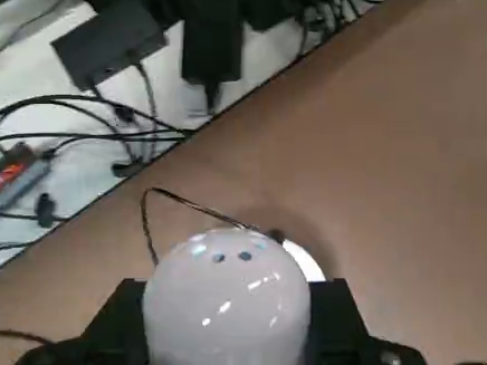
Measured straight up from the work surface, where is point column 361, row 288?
Approximately 0.0 cm.
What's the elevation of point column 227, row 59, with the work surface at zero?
Approximately 4.7 cm.
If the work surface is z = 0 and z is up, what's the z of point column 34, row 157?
Approximately 2.5 cm.
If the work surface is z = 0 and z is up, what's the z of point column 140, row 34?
Approximately 2.8 cm.
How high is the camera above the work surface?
Approximately 56.1 cm.
